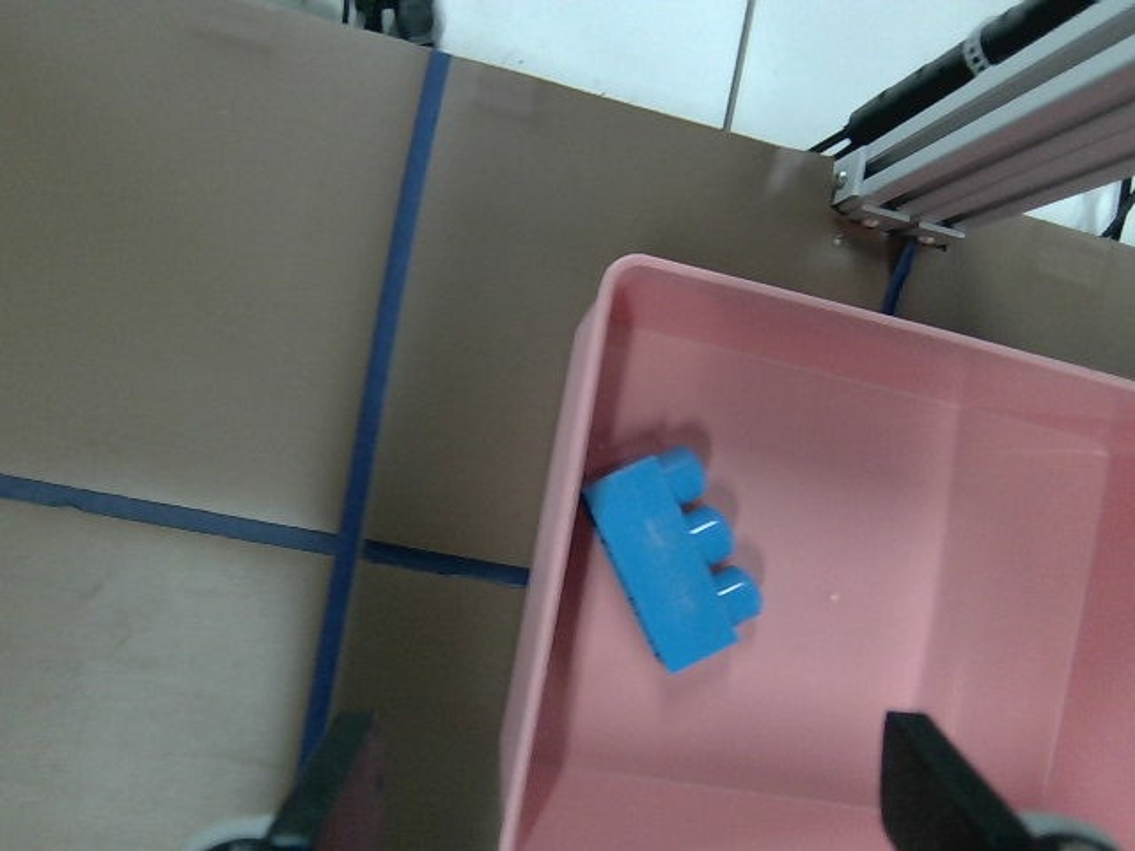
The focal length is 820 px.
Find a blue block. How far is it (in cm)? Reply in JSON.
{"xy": [664, 548], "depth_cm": 38.3}
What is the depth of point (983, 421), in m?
0.436
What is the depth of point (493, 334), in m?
0.398
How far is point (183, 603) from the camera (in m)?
0.385
